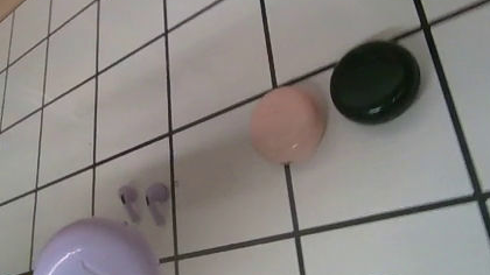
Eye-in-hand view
### Taking x to grow rightward, would the offset dx = x_object - x_centre for the lid be positive or negative?
positive

### To hold on to the lid with a single half-width crop, which side should I cut away, left or right?
left

### From the camera's view, can you rule out the pink disc at pixel [288, 122] being to the right of the lilac disc at pixel [99, 260]?
no

### If I tell someone to run a cable straight from the camera to one object, which needs more cable, the lid or the lilac disc at pixel [99, 260]?
the lid

### Mirror the photo across its vertical centre line. From the lilac disc at pixel [99, 260], which way is the pink disc at pixel [288, 122] now, left or right?
left

